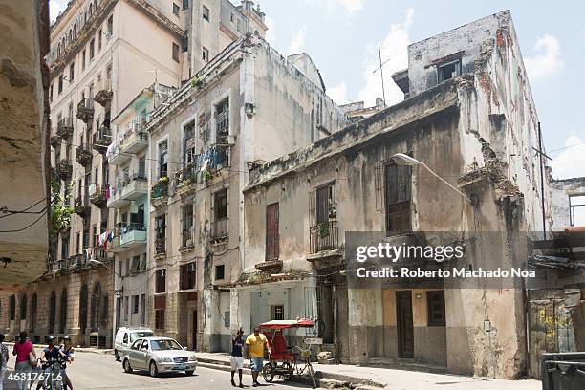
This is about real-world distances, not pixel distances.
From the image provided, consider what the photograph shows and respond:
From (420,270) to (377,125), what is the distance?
540cm

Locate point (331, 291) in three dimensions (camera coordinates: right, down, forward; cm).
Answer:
(142, 352, 2158)

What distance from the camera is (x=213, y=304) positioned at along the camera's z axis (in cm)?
2819

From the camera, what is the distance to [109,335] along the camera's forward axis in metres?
38.5

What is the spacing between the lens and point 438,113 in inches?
707

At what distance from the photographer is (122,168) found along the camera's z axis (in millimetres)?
40625

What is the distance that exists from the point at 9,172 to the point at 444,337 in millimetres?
16002

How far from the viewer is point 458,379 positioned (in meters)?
15.6

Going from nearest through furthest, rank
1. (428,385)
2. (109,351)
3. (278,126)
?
(428,385) < (278,126) < (109,351)

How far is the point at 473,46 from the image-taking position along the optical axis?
923 inches

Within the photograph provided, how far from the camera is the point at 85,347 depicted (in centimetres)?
4159

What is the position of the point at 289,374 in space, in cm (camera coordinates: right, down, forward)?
(-10, 545, 1789)

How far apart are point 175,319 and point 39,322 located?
26.5 meters

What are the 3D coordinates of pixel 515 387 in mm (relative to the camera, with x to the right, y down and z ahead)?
(5220, 4505, 13773)

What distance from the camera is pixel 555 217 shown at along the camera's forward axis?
38.7 meters

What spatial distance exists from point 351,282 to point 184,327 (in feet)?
45.8

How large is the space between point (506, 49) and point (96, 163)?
3263 cm

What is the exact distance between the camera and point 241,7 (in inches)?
2087

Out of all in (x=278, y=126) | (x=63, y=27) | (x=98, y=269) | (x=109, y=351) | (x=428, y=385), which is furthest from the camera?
(x=63, y=27)

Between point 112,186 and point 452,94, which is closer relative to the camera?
point 452,94

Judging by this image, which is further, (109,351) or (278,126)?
(109,351)

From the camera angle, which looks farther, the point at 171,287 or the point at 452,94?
the point at 171,287

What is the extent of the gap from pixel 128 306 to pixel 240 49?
18574 millimetres
